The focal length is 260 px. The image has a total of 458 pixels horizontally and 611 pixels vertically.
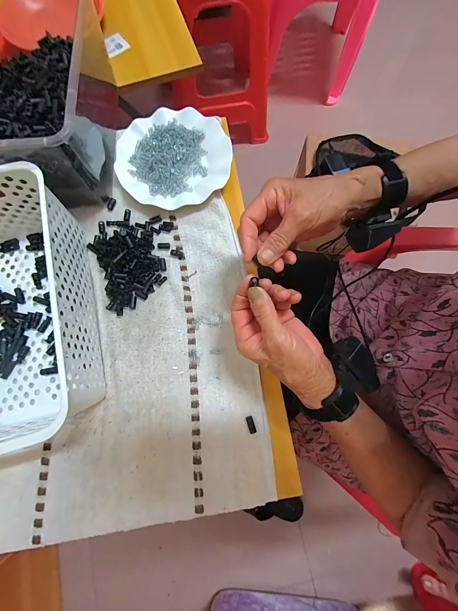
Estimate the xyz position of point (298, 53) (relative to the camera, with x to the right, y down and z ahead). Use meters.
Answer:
(0.297, -1.082, 1.104)

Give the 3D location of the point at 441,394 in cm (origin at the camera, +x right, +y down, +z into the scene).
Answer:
(21.7, 9.1, 26.2)

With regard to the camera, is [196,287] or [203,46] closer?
[196,287]

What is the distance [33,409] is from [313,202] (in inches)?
16.82

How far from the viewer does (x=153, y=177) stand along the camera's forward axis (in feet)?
1.352

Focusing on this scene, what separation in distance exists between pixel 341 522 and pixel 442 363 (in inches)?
29.00

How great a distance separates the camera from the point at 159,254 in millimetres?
396

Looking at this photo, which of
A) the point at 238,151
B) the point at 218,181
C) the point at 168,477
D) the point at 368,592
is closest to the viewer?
the point at 168,477

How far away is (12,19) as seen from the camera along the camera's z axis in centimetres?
45.8

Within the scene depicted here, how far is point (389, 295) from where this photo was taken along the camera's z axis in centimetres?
41.1

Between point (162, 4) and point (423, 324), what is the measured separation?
75.9cm

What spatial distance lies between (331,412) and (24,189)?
456 millimetres

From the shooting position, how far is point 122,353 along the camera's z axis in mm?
363

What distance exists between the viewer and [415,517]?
0.868ft

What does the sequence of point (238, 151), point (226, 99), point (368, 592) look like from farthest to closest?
point (238, 151) → point (226, 99) → point (368, 592)

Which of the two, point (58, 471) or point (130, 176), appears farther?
point (130, 176)

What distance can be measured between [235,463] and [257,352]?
171mm

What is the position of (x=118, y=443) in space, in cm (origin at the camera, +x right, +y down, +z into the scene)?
(-14.5, 18.1, 33.6)

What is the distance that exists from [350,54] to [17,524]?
164.4 centimetres

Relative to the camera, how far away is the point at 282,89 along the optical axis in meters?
1.095

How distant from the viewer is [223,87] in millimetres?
1144

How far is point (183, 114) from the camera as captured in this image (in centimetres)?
42.6

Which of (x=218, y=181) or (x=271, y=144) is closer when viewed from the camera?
(x=218, y=181)
